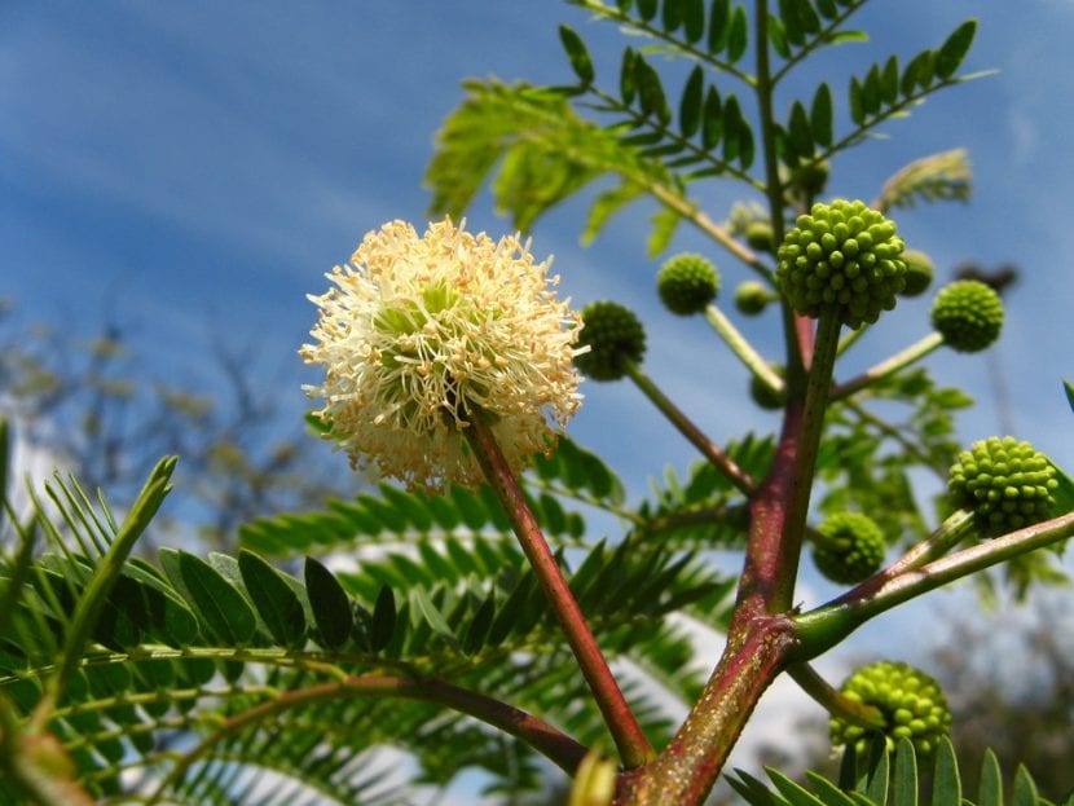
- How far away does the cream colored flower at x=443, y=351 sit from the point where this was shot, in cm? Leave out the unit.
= 12.2
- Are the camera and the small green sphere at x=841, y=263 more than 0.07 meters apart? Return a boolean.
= True
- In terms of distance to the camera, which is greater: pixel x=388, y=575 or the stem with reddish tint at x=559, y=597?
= pixel x=388, y=575
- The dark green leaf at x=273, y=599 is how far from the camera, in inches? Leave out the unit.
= 4.3
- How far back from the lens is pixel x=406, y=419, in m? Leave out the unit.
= 0.124
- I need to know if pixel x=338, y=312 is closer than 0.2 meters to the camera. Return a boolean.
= True
